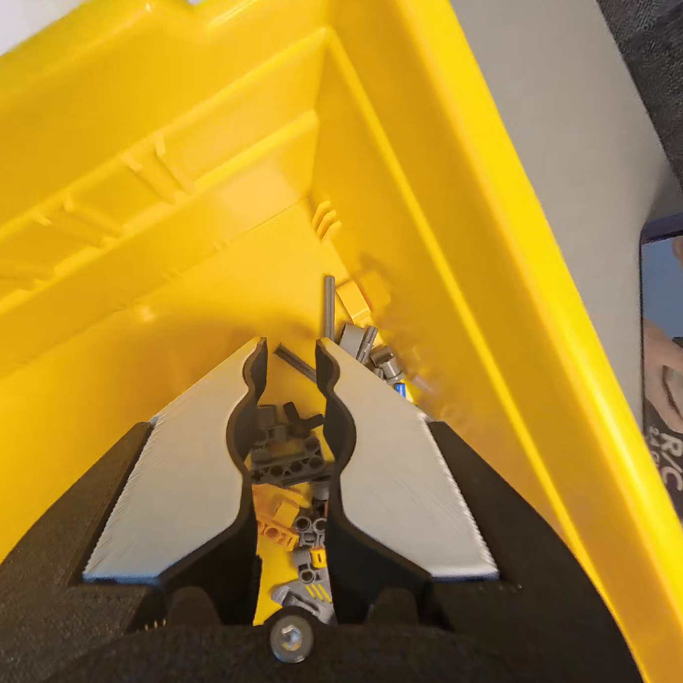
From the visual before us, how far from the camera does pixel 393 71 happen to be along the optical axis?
74 mm

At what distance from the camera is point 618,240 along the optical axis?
180 mm

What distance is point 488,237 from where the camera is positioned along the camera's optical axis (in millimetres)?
73

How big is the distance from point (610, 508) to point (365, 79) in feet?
0.312

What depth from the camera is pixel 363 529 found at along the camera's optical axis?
2.66 inches

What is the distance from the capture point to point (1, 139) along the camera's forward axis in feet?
0.204

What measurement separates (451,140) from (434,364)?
0.069 metres

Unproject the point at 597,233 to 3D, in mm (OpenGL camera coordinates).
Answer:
(101, 41, -178)

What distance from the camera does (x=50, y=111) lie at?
63 millimetres

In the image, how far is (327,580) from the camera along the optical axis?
0.162 metres

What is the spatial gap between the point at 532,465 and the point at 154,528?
86 mm

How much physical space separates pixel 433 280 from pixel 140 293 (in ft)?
0.370

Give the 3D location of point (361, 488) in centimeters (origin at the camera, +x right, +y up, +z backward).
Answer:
(0.4, -2.9, -7.6)

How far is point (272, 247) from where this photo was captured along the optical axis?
0.160 meters

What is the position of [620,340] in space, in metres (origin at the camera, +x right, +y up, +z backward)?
(0.114, -0.002, -0.181)

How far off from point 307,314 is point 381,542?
0.108 meters

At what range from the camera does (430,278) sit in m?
0.099
